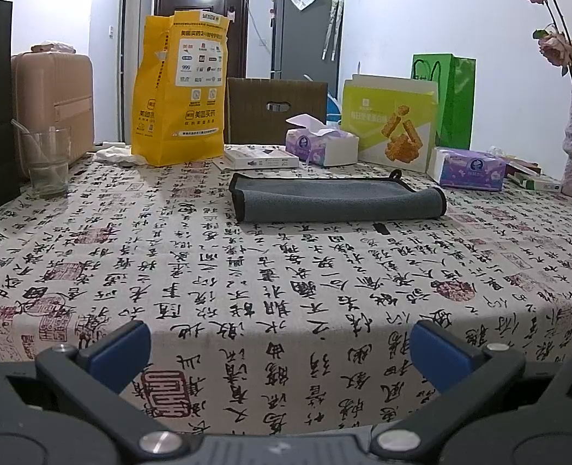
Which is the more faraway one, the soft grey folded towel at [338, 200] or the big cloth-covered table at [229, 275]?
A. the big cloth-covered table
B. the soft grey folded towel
B. the soft grey folded towel
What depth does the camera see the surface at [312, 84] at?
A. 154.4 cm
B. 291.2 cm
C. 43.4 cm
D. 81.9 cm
A. 154.4 cm
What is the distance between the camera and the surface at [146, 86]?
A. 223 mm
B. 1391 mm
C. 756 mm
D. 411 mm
C. 756 mm
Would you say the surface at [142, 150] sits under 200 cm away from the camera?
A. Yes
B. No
A. Yes
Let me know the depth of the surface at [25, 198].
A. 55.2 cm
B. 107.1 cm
A. 55.2 cm
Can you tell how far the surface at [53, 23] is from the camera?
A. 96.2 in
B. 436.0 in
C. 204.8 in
A. 96.2 in
